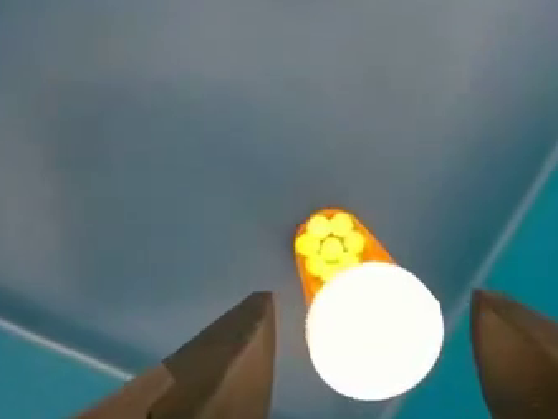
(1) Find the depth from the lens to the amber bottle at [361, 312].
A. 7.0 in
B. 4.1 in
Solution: B
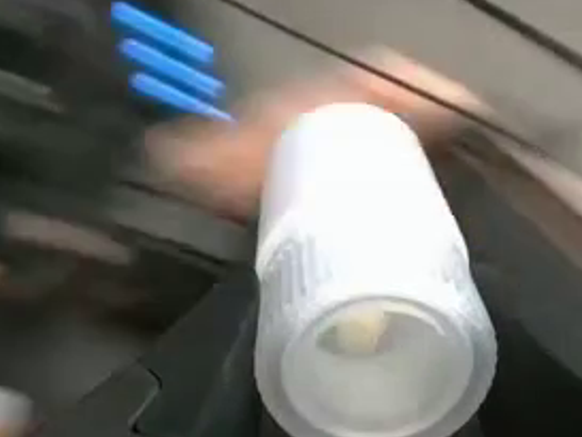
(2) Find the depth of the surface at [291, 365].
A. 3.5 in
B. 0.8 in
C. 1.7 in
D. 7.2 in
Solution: A
